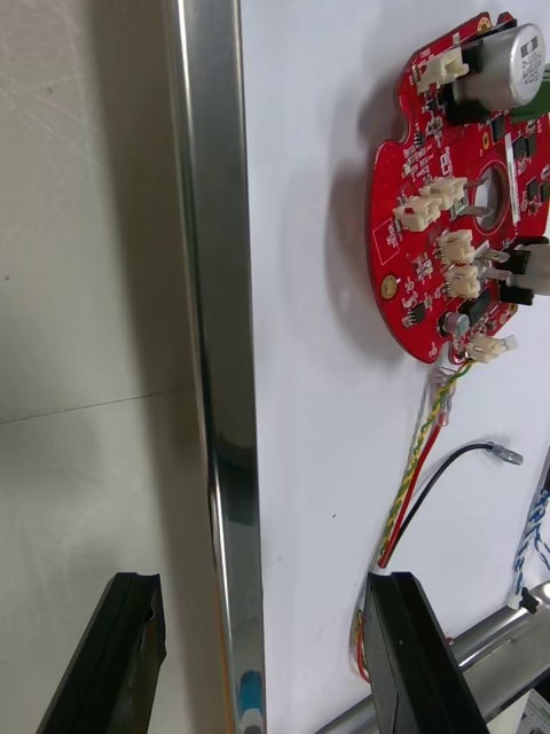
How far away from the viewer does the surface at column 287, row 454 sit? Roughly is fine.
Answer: The camera is separated from the surface at column 287, row 454 by 15 cm.
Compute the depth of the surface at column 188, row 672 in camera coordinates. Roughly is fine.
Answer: Relative to the camera, the surface at column 188, row 672 sits at a depth of 16 cm.
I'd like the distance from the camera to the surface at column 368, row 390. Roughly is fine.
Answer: The surface at column 368, row 390 sits 15 cm from the camera.
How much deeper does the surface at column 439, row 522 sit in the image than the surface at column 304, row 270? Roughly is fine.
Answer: Seen from the camera, the surface at column 439, row 522 lies further off than the surface at column 304, row 270 by about 9 cm.
